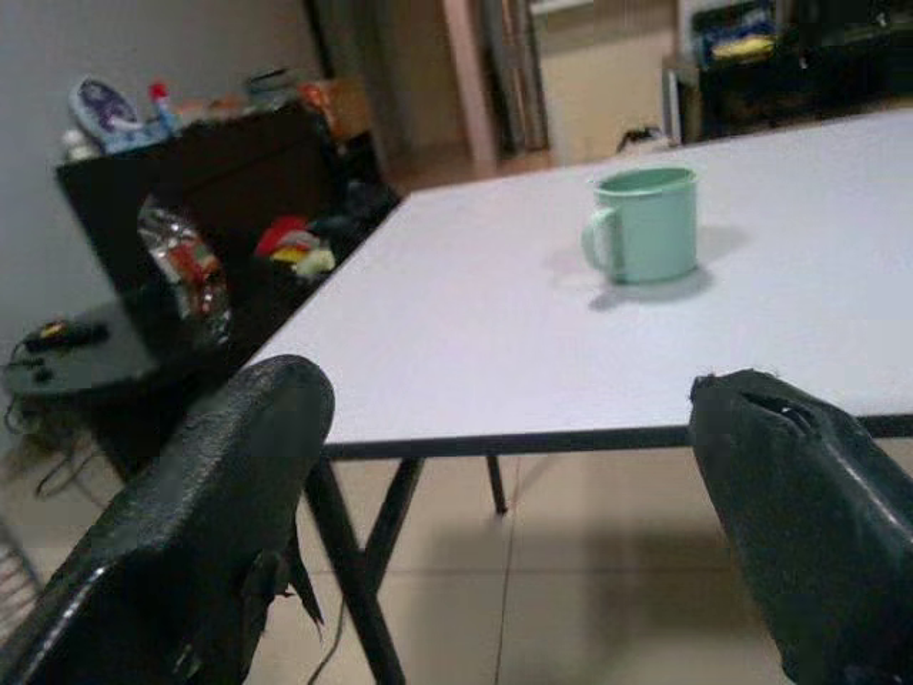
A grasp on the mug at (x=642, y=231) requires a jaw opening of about 8.4 centimeters.
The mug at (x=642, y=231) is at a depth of 45.2 centimeters.
